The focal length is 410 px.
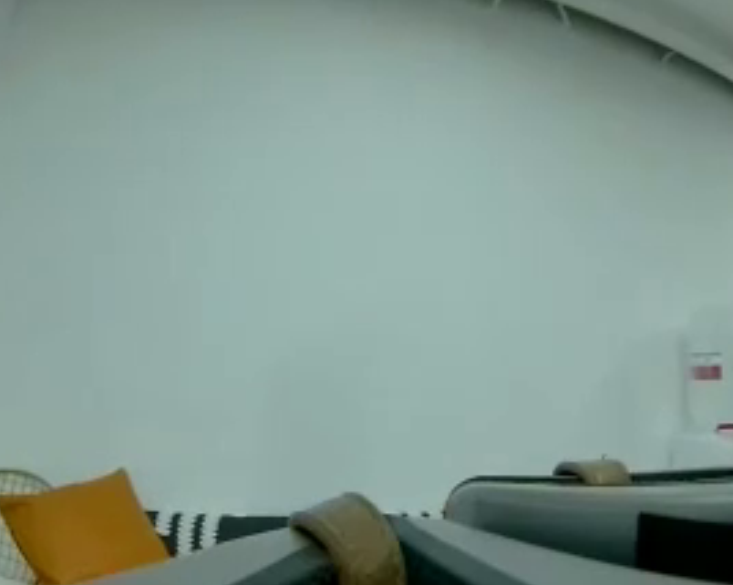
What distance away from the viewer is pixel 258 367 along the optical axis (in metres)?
1.222

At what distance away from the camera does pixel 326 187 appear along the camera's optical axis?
1.342m

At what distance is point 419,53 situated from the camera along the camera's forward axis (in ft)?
4.830

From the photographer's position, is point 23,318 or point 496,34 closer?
point 23,318

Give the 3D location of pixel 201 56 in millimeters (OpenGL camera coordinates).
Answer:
(-590, 851, -1337)

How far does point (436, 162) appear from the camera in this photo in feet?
4.652

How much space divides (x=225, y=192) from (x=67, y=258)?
554mm

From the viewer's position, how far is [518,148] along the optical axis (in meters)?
1.483

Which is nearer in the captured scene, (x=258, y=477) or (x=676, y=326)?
(x=258, y=477)

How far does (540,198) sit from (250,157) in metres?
1.043

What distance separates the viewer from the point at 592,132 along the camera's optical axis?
1.559 m

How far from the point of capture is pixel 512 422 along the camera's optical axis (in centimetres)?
133.3

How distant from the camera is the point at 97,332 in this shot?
115.1 cm

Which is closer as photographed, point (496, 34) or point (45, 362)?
point (45, 362)

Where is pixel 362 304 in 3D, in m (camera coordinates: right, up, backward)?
(-0.013, -0.038, -1.305)

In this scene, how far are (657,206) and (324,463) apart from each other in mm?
1711

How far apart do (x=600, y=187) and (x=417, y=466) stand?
1295 millimetres

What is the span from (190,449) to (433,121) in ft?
4.485

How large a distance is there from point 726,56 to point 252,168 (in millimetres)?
2384

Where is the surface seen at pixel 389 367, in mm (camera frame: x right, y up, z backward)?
(73, -237, -1287)

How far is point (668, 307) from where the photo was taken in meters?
1.517
